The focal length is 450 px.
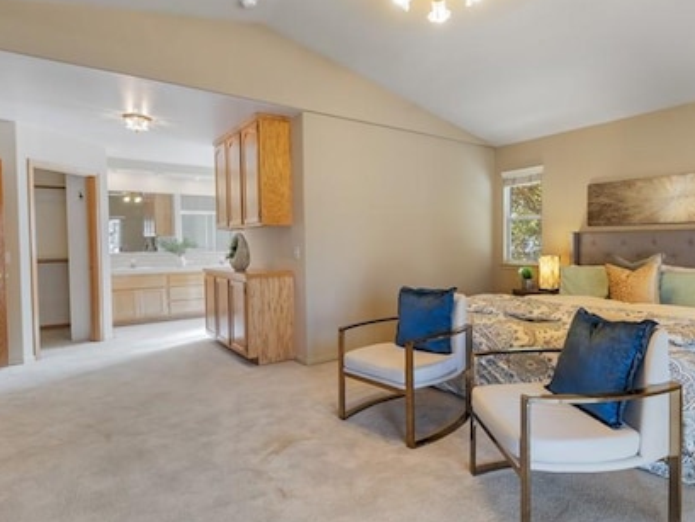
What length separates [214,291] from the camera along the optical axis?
581 centimetres

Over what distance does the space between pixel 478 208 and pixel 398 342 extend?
3.18m

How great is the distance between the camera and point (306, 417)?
130 inches

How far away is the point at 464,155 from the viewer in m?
5.77

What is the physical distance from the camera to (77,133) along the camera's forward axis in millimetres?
5739

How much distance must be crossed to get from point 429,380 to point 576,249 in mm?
2989

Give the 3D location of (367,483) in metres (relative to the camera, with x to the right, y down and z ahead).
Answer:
(0.12, 1.16, 2.35)

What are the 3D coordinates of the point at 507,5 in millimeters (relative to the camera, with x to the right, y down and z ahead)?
(1212, -1906, 3294)

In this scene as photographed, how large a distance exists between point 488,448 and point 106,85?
403cm

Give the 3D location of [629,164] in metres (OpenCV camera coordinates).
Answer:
(2.99, -1.02, 4.46)

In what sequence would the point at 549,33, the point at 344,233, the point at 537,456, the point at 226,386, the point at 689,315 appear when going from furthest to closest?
the point at 344,233
the point at 226,386
the point at 549,33
the point at 689,315
the point at 537,456

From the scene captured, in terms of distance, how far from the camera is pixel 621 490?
2.13m

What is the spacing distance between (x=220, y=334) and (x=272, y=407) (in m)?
2.33

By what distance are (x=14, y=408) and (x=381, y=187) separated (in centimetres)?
373

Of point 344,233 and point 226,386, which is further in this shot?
point 344,233

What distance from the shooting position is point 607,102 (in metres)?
4.29

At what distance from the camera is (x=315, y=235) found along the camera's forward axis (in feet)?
15.4

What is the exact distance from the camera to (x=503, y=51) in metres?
3.87

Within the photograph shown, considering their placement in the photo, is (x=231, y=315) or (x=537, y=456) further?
(x=231, y=315)

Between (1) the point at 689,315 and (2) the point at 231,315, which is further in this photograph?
(2) the point at 231,315

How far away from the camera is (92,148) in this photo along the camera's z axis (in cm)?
617

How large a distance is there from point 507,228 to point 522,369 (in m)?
3.43

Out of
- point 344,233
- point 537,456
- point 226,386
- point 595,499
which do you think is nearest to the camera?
point 537,456
